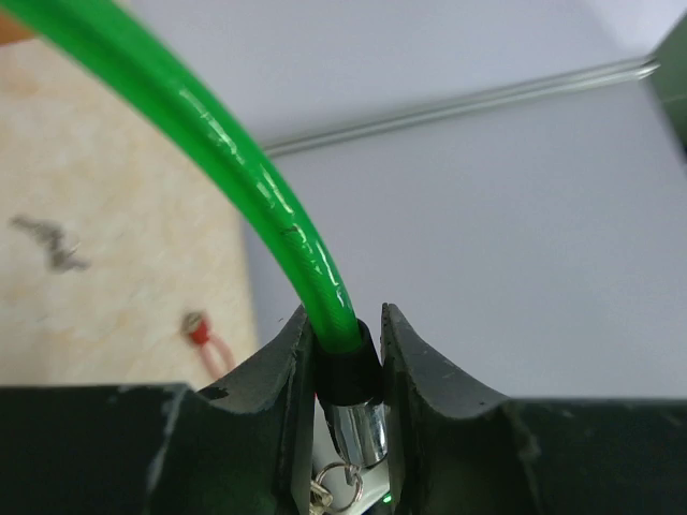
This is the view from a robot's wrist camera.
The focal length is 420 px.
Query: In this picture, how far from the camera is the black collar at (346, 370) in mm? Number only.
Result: 115
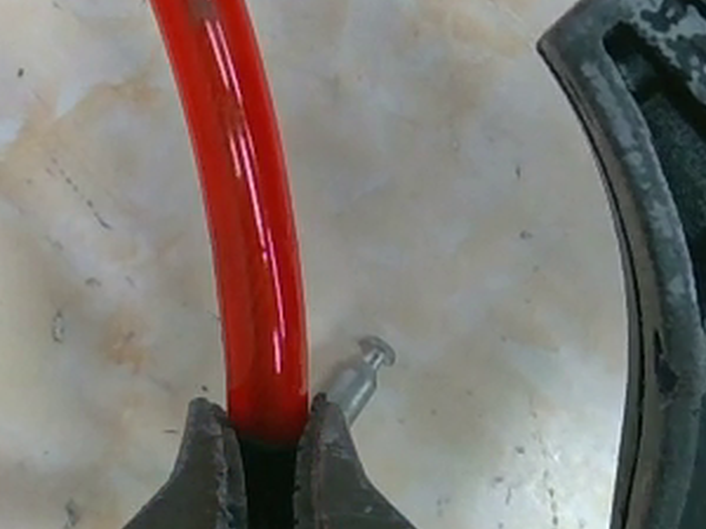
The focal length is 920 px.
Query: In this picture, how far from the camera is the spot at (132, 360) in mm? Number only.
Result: 210
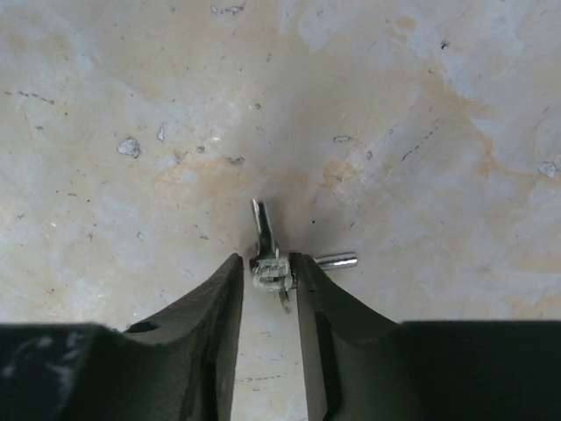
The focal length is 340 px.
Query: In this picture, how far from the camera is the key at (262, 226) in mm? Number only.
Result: 148
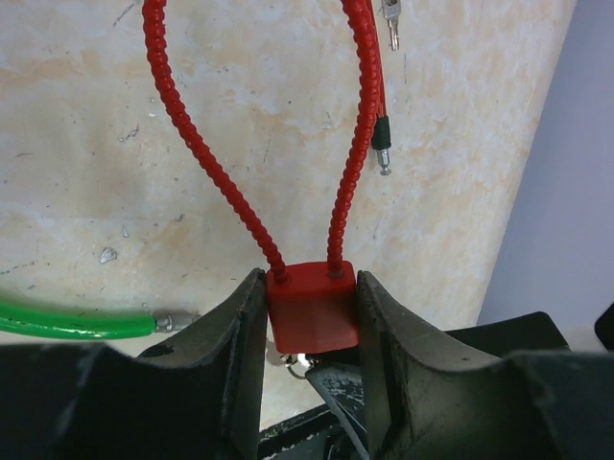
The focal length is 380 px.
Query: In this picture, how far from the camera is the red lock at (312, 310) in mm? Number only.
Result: 134
